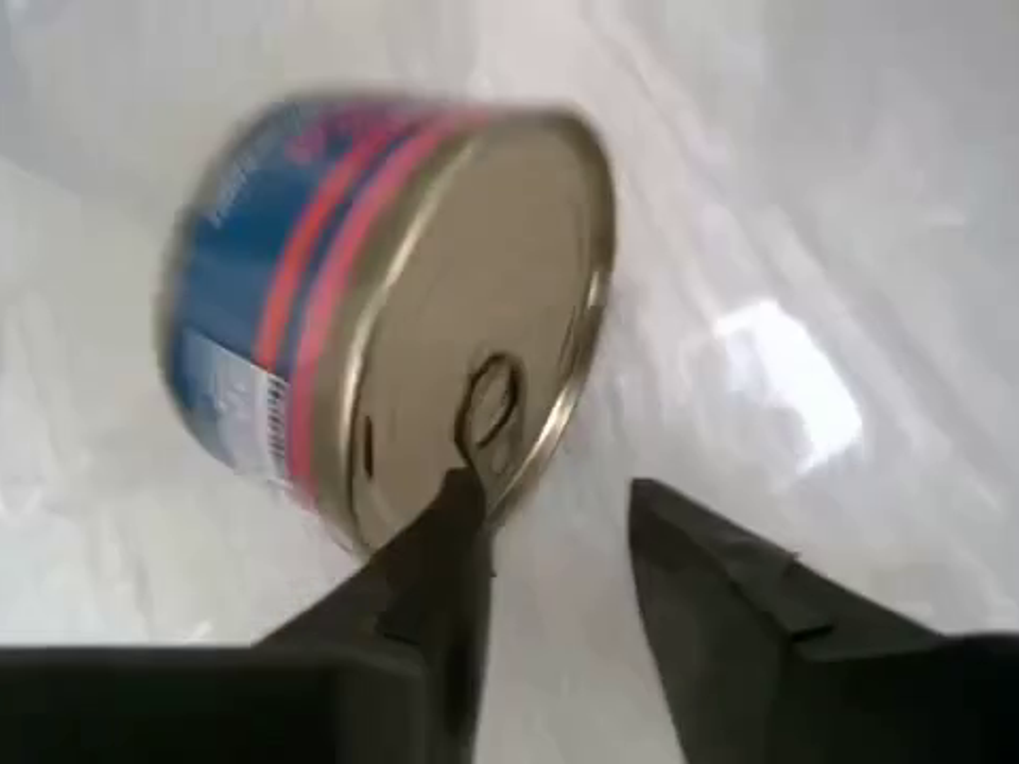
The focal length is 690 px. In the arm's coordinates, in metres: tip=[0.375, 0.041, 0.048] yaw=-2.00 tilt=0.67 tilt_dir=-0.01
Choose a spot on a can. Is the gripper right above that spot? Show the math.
Can: pixel (393, 319)
Spot straight below the gripper: (613, 520)
Offset right in the image ≈ -0.018 m
Offset up in the image ≈ 0.024 m
Image right, in the arm's axes = (cos(yaw), sin(yaw)) = (cos(-2.00), sin(-2.00)) = (-0.416, -0.909)
Image up, in the arm's axes = (-sin(yaw), cos(yaw)) = (0.909, -0.416)
Move = offset right · image right + offset up · image up = -0.018 · (-0.416, -0.909) + 0.024 · (0.909, -0.416) = (0.029, 0.006) m
New position = tip + move = (0.375, 0.041) + (0.029, 0.006) = (0.404, 0.047) m
Length of the move = √(0.029² + 0.006²) = 0.030 m
Lined up (within 0.02 m)? 0.030 ≥ 0.02, so no
